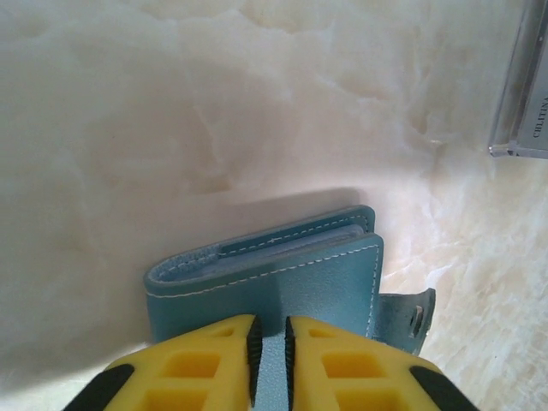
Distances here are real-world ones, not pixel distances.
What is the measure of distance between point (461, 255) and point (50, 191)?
0.187m

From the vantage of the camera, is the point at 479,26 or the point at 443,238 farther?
the point at 443,238

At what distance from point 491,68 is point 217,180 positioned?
0.442ft

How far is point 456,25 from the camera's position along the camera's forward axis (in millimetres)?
125

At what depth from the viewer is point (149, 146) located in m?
0.080

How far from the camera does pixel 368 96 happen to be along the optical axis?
0.367ft

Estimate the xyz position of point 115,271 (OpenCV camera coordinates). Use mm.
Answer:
(-38, 16, 84)

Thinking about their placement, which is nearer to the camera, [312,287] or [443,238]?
[312,287]

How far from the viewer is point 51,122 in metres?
0.068

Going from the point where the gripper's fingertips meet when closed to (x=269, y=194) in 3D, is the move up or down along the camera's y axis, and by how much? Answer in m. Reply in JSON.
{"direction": "up", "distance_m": 0.038}

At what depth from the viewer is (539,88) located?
15.1cm

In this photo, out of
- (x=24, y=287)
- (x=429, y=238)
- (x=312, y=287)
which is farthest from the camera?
(x=429, y=238)

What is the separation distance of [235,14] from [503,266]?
22.4 cm

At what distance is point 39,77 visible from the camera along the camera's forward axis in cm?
6.5

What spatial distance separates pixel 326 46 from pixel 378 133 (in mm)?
37

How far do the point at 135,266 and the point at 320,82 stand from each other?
74 millimetres

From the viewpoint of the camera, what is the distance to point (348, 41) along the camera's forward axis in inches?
4.00

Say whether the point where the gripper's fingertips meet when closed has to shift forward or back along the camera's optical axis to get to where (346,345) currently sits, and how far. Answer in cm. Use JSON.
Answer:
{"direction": "back", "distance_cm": 2.2}

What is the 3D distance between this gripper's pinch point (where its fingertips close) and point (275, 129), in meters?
0.057

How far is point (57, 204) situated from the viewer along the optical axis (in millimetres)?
73

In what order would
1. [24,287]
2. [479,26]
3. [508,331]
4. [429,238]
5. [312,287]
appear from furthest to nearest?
[508,331]
[429,238]
[479,26]
[312,287]
[24,287]

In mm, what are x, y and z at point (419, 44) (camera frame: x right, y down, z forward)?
(54, -58, 118)

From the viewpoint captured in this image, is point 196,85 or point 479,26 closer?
point 196,85

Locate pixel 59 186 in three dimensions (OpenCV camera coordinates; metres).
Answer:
(-0.045, -0.005, 0.072)

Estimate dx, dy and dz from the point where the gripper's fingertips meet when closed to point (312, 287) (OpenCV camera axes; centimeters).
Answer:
(1.2, -1.2, 0.3)

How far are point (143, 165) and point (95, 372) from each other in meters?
0.057

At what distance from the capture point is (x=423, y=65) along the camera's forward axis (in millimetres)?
122
